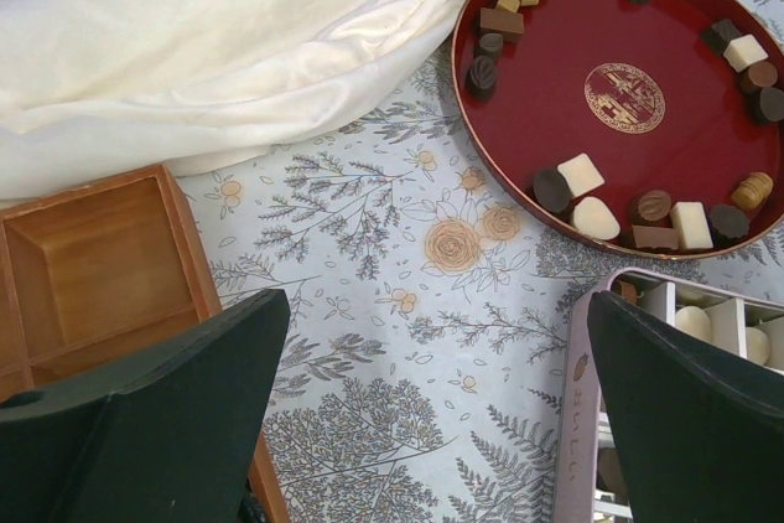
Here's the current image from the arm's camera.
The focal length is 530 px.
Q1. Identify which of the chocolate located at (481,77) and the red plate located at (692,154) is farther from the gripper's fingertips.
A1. The red plate

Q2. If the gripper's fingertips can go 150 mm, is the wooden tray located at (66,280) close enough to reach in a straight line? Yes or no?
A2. No

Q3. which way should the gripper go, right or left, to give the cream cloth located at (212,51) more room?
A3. Right

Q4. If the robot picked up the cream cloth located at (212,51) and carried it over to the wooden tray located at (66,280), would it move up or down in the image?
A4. Down

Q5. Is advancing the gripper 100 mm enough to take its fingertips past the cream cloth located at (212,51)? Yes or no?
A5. No

